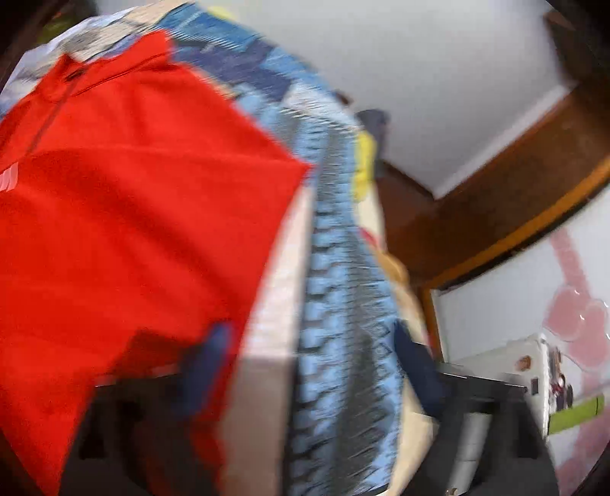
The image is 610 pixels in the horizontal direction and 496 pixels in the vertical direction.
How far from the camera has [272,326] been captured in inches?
4.83

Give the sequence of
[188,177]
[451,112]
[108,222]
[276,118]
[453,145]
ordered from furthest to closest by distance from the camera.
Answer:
[453,145] → [451,112] → [276,118] → [188,177] → [108,222]

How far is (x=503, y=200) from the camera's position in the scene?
1232 millimetres

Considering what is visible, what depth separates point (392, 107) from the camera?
1222 mm

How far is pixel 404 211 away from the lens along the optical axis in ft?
5.054

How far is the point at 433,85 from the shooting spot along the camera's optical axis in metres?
1.024

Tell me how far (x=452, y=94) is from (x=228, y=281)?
174.4 cm

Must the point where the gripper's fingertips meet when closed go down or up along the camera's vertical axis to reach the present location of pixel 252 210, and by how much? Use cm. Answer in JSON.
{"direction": "up", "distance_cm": 6.6}

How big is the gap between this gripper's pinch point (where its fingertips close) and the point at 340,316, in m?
0.023

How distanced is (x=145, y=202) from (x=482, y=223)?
6.211 ft

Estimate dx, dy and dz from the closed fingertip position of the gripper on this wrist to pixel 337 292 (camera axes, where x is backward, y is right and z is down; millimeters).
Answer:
(-19, 18, -14)

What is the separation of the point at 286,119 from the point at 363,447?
34.2 cm

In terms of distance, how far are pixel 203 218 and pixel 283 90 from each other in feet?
0.981

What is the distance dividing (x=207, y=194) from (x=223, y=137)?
5.4 cm

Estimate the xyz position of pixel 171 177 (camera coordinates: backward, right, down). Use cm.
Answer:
(-12.9, -9.0, -5.2)

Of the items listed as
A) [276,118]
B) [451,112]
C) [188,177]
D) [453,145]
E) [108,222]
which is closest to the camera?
[108,222]

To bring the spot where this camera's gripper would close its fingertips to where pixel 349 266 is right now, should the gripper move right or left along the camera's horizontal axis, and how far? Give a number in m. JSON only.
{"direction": "right", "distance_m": 0.028}

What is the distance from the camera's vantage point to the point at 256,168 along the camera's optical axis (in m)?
0.155

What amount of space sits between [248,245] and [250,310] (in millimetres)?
38

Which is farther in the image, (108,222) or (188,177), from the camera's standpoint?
(188,177)

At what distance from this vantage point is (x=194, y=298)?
0.108 m

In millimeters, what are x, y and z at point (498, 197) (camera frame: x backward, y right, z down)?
(-1275, 1417, -443)

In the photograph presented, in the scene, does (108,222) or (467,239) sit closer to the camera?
(108,222)

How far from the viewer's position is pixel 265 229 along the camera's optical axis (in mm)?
143

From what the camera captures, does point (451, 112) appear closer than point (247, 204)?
No

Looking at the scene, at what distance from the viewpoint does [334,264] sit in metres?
0.157

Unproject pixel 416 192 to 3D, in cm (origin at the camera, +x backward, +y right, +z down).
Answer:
(-185.0, 95.2, -56.2)
